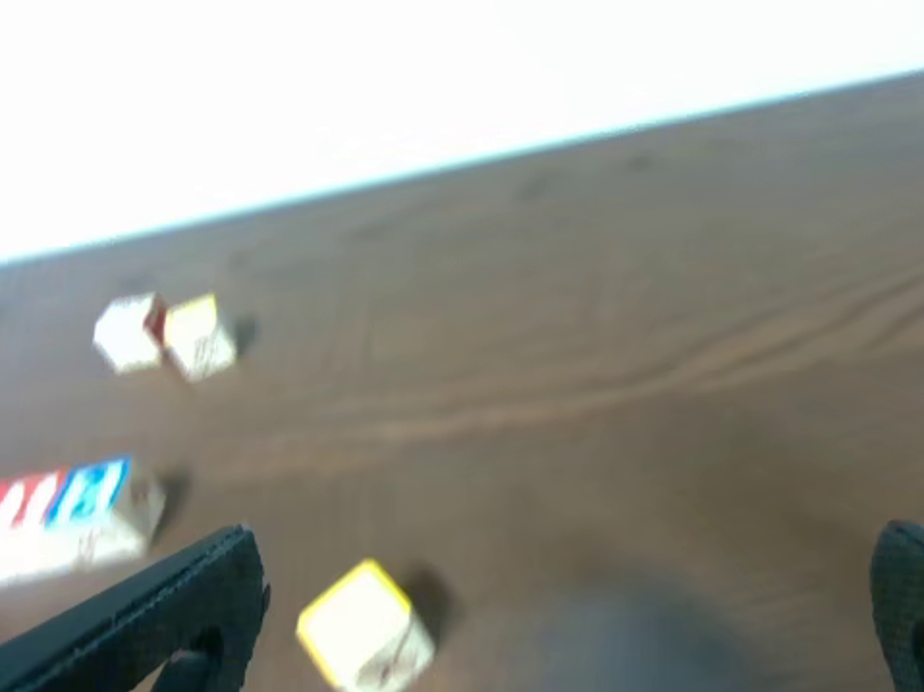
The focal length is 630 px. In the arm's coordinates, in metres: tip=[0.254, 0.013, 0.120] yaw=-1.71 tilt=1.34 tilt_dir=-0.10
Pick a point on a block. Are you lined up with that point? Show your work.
Block: at (58, 521)
Spot straight below the gripper: below the image
Error right in the image: about -0.233 m
Error up in the image: about 0.108 m
Image right, in the arm's axes = (cos(yaw), sin(yaw)) = (cos(-1.71), sin(-1.71)) = (-0.139, -0.990)
Image up, in the arm's axes = (-sin(yaw), cos(yaw)) = (0.990, -0.139)
Move = error right * image right + error up * image up = -0.233 * (-0.139, -0.990) + 0.108 * (0.990, -0.139) = (0.139, 0.216) m
Goal = tip + move = (0.254, 0.013) + (0.139, 0.216) = (0.393, 0.229) m
Length of the move = sqrt(0.139^2 + 0.216^2) = 0.257 m
Lined up (within 0.02 m)? 0.257 >= 0.02, so no
